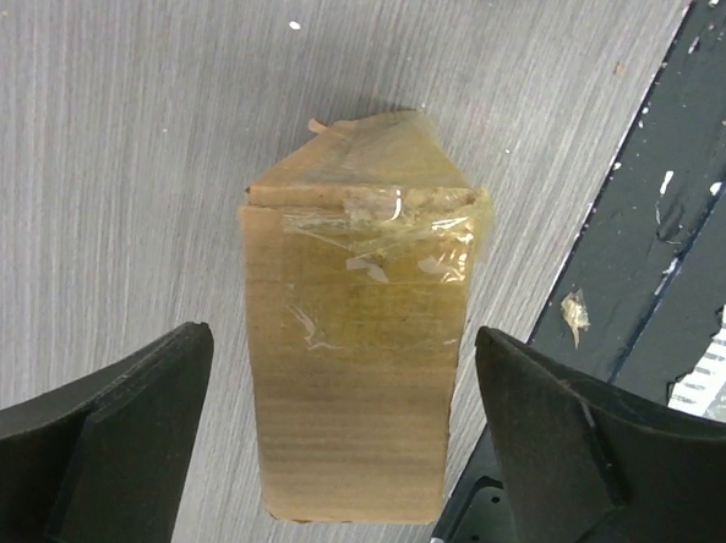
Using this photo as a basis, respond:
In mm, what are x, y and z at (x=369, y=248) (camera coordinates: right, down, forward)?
(1, -5, 103)

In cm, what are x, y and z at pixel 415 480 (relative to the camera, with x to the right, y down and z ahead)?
(1.3, 5.3, 12.1)

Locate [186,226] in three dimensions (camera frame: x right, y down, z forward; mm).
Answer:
(-110, -28, 298)

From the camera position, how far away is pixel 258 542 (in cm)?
38.8

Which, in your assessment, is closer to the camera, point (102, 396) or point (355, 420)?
point (102, 396)

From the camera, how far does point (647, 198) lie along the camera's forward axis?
0.901 feet

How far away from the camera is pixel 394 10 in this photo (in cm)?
25.0

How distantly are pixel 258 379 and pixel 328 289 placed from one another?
28 millimetres

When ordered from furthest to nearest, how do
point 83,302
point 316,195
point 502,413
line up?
1. point 83,302
2. point 502,413
3. point 316,195

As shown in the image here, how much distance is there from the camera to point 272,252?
0.10 meters

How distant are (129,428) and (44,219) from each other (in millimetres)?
270

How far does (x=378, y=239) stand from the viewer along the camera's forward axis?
0.335 feet

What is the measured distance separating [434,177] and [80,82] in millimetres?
257

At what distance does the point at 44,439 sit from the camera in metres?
0.07

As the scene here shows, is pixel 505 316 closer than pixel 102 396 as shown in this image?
No

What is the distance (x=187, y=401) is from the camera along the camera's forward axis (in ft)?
0.42

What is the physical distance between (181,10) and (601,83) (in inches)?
8.99

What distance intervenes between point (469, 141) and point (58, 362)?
32.0 centimetres

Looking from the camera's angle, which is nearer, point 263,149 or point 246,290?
point 246,290

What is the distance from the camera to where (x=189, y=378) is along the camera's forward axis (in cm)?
12.8

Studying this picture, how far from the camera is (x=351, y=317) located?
0.11 m

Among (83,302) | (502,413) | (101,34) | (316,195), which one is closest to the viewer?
(316,195)

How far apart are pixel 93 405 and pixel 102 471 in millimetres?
12
